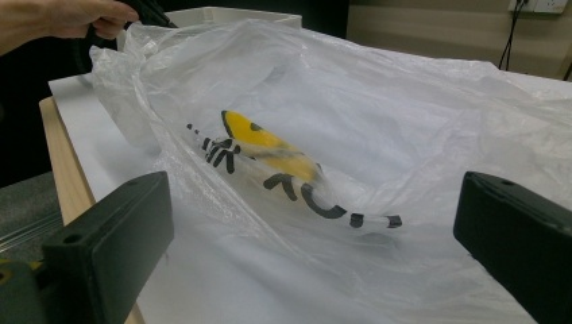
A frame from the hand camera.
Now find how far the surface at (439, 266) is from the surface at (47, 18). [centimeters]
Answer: 52.3 centimeters.
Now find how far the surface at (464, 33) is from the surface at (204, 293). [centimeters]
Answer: 159.4 centimeters.
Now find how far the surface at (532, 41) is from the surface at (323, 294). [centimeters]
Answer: 151.7 centimeters.
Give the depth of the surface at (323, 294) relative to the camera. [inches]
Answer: 5.9 inches.
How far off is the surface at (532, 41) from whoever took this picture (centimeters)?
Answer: 117.3 centimeters.
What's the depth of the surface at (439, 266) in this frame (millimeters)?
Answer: 160 millimeters.
